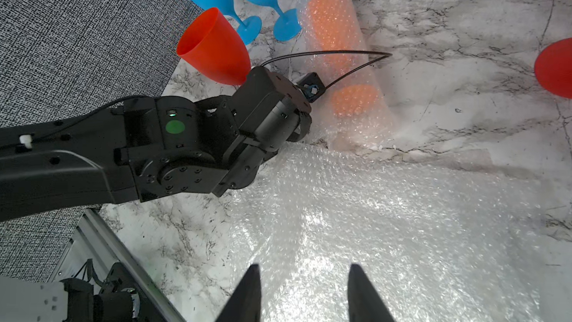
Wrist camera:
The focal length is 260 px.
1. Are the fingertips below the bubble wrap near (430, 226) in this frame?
yes
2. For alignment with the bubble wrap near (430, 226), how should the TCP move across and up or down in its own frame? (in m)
right by 0.148 m, down by 0.141 m
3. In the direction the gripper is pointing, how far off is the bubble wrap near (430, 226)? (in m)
around 0.167 m
